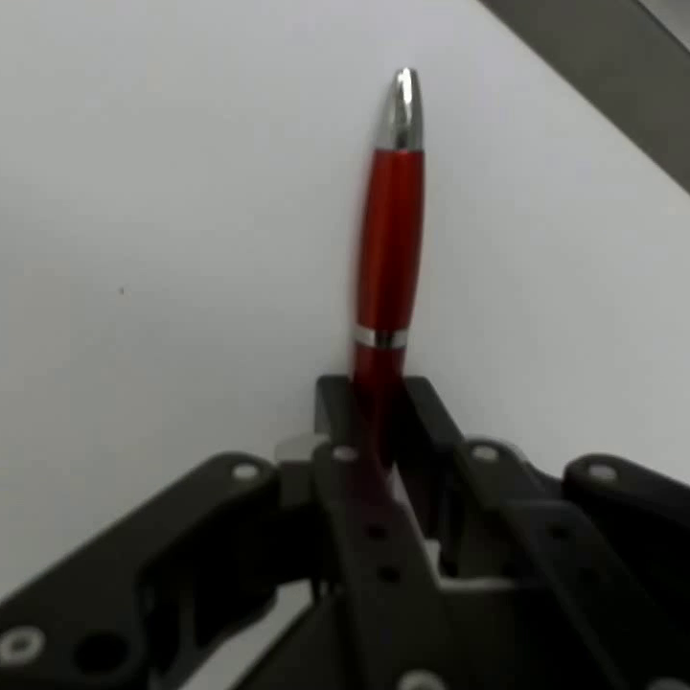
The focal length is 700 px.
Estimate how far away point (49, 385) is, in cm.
16.3
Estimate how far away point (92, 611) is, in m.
0.088
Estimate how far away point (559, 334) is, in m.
0.168
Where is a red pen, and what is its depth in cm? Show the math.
Position in the image: (389, 250)
Edges: (360, 249), (418, 255)
Size in pixels = √((418 - 360)² + (255 - 249)²) = 58 px
Actual size ≈ 1.2 cm
Distance from the camera = focal length × actual size / size in pixels = 700 × 1.2 / 58 = 14.5 cm
